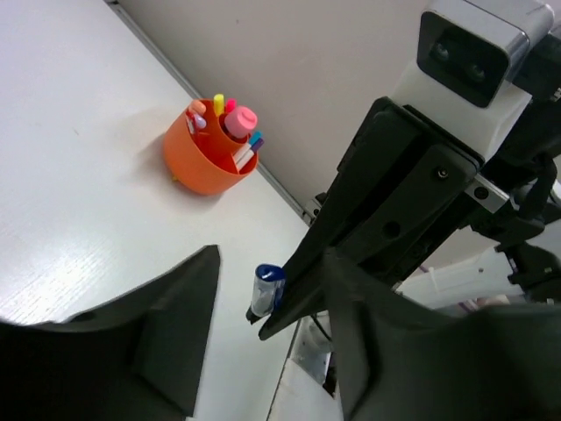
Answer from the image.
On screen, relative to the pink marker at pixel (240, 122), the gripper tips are lower.
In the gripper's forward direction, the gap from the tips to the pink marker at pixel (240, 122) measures 363 millimeters.
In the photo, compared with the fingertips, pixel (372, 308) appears lower.
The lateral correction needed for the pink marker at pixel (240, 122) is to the left.
